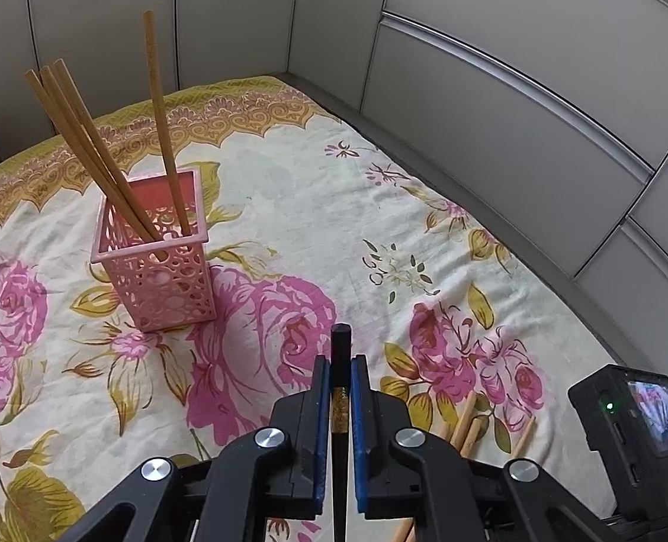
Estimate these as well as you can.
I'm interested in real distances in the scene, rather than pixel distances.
Measured point to point, point (606,359) and point (583,487) are 14.5 centimeters apart.
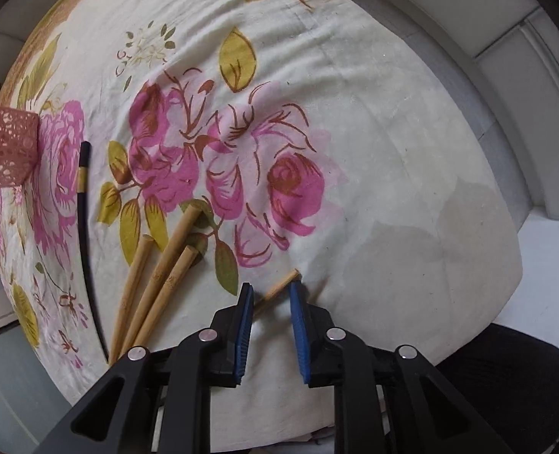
Measured point to point, point (183,216) and point (159,388) are 9.2 centimeters apart.
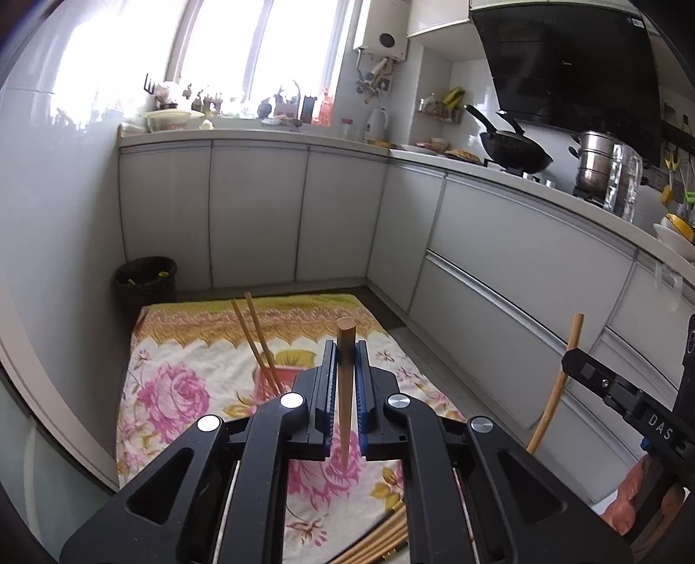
Measured point to point, point (450,72) and point (383,237) are 129.1 centimeters apart.
